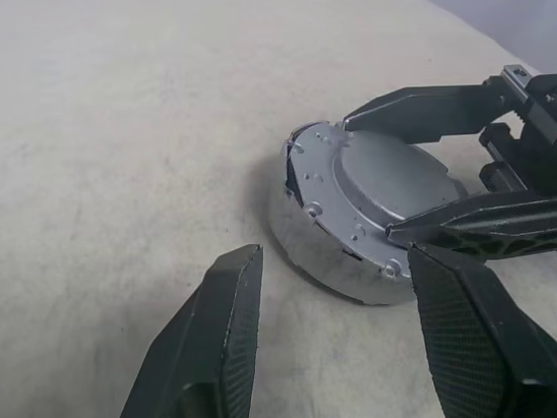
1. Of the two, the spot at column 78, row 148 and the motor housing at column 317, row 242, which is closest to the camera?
The motor housing at column 317, row 242.
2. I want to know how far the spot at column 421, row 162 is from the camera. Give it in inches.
Roughly 7.2 inches.
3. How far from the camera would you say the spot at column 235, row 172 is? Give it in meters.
Roughly 0.196 meters.
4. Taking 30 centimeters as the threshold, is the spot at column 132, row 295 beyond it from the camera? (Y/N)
N.
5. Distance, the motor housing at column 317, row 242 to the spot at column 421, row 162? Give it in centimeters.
Roughly 7.2 centimeters.
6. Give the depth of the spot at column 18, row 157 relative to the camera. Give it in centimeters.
Roughly 16.4 centimeters.
